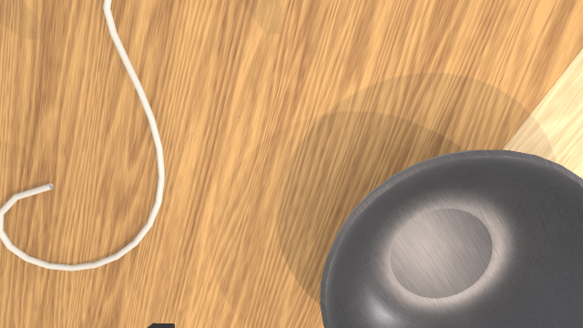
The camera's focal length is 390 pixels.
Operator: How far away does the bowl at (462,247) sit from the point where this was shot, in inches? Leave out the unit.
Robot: 10.2
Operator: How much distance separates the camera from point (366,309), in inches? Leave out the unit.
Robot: 10.3
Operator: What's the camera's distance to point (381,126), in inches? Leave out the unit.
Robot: 9.4
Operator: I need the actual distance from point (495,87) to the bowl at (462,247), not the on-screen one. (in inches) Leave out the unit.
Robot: 4.1
